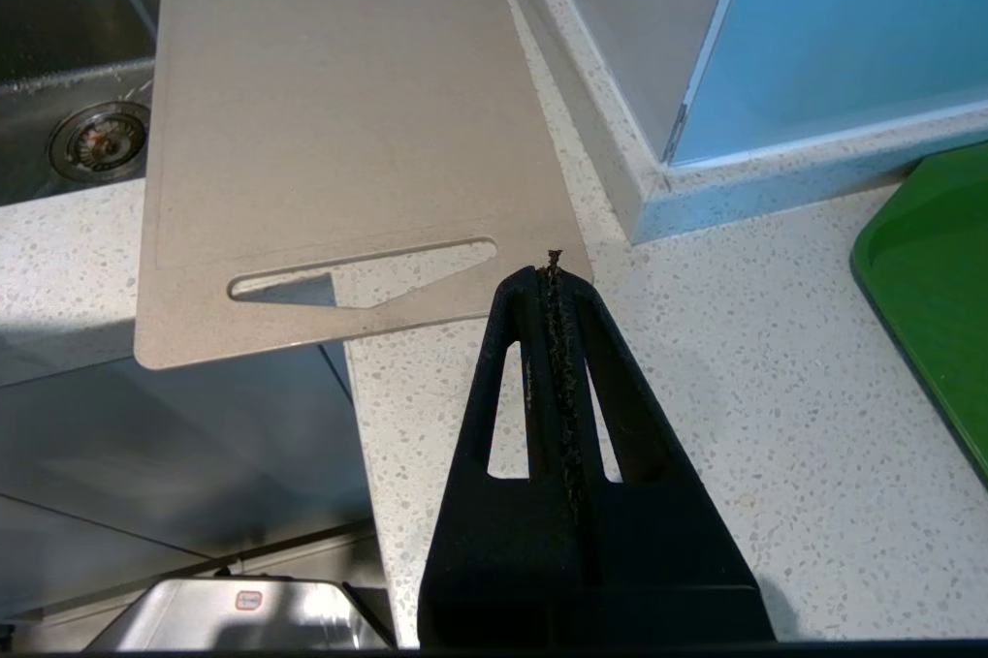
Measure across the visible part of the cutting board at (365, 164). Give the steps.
Real span ≈ 25.5 cm
Edge pixels: (148, 164), (557, 164)
Apparent span = 557 − 148 = 409 px
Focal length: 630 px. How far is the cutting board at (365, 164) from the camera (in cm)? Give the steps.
Depth = focal length × real span ÷ apparent span = 630 × 25.5 ÷ 409 = 39.3 cm
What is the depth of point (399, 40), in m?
0.433
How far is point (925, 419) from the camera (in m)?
0.319
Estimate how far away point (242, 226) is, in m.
0.367
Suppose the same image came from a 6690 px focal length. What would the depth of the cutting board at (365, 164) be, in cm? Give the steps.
Depth = focal length × real span ÷ apparent span = 6690 × 25.5 ÷ 409 = 417.1 cm
